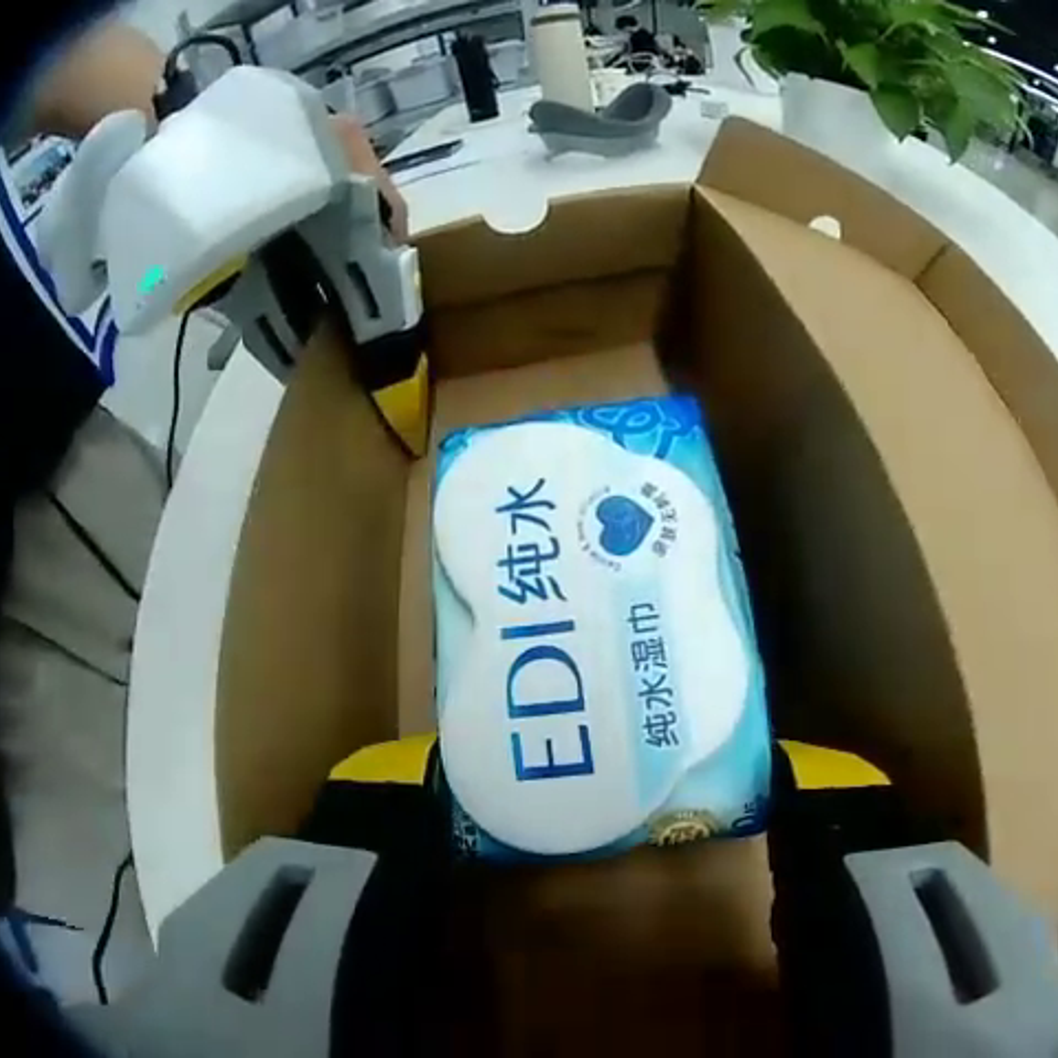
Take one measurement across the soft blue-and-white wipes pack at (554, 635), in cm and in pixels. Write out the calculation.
Physical size ~ 7.6 cm
Edges: (438, 652), (748, 608)
Apparent size = sqrt((748 - 438)**2 + (652 - 608)**2) = 313 px
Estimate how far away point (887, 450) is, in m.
0.085
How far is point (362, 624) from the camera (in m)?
0.148
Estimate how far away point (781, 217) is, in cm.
16.1
